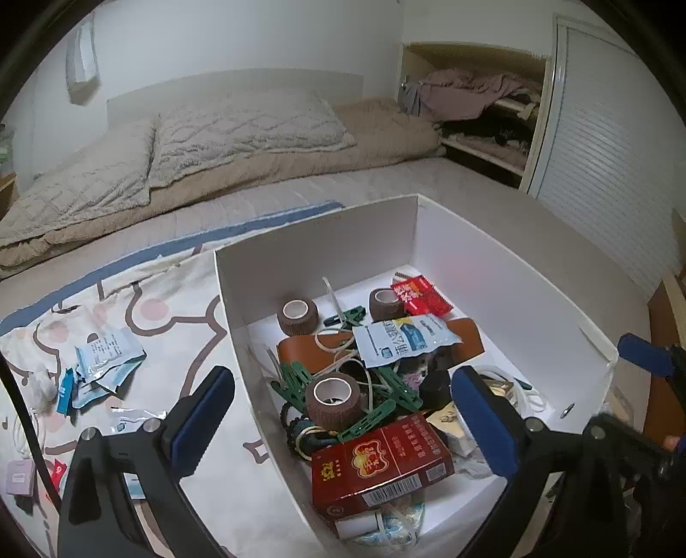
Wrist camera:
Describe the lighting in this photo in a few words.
Soft, fairly even indoor light.

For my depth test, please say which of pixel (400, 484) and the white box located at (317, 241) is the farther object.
white box located at (317, 241)

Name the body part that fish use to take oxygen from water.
Their gills.

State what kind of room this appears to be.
It appears to be a bedroom, with a large bed and pillows in view.

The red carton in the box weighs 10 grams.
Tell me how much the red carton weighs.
The red carton weighs 10 grams.

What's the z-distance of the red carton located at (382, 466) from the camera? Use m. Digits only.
0.135

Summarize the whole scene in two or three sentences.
A large open white box full of assorted small items sits on a bed, with a few small packets lying on the printed fabric to its left. Dark gripper fingers with blue pads reach in from the lower part of the view. Pillows, an open shelf with folded fabric and a white slatted panel are in the background.

